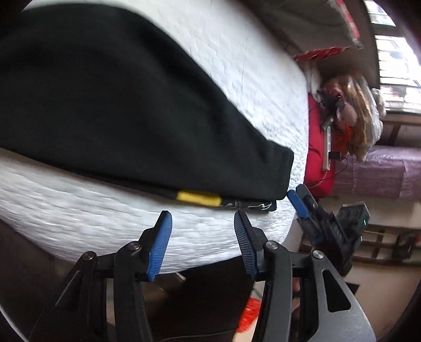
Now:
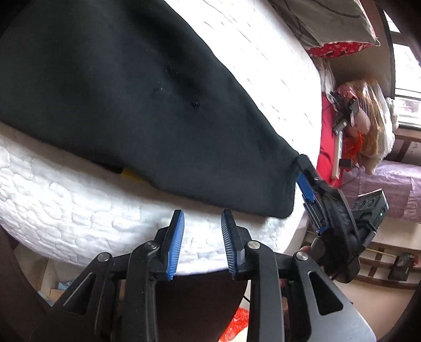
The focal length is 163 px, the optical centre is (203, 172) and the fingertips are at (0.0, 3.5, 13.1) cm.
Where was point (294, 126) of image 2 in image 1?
[282, 133]
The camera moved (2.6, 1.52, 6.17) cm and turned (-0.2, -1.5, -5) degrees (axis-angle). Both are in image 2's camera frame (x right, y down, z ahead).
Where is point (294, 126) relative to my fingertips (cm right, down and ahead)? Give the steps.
In image 1: (282, 133)
Lens distortion: too large to triangulate
Estimated depth ≈ 23.5 cm
Right of the camera ≈ 15.5 cm
Down from the camera ≈ -7.8 cm
Offset = (right, down, depth) - fingertips = (15.5, -7.8, 23.5) - (0.0, 3.5, 13.1) = (15.5, -11.3, 10.4) cm
Would closing now pinch that exact spot? no
